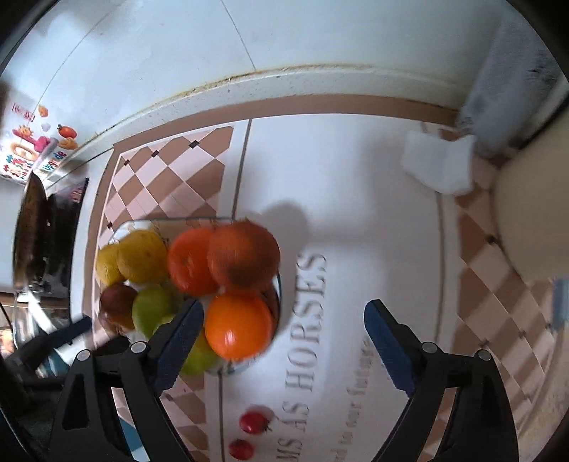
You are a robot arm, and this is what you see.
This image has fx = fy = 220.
- the surface at (375, 311) compared to the surface at (232, 393), nearer: The surface at (375, 311).
- 3D distance between the surface at (232, 393) and the surface at (375, 311): 201mm.
- the surface at (368, 183) depth from viewpoint: 211mm.
- the surface at (259, 190) distance to camera: 236mm.
- depth at the surface at (384, 416): 161mm.
- real distance the surface at (384, 416) to the surface at (259, 190): 290mm.
- the surface at (355, 363) camera range: 183mm.
